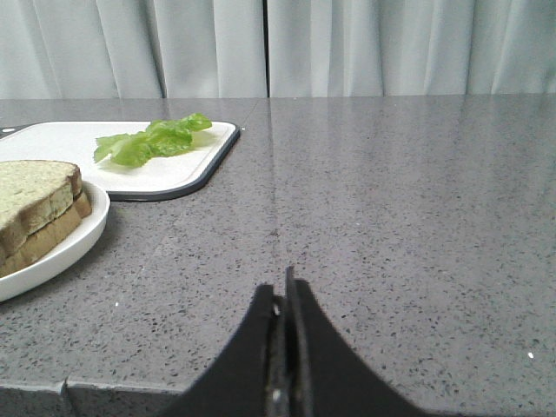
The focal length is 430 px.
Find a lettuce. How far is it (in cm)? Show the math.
Position in the image: (152, 142)
Edge pixels: (95, 159), (211, 124)
Apparent size = sqrt((211 - 95)^2 + (159 - 124)^2) = 121 px
Actual size ≈ 13.8 cm
Distance from the camera = focal length * actual size / apparent size = 430 * 13.8 / 121 = 49.0 cm
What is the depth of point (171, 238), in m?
0.325
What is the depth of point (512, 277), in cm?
26.6
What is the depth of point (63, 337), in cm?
23.3
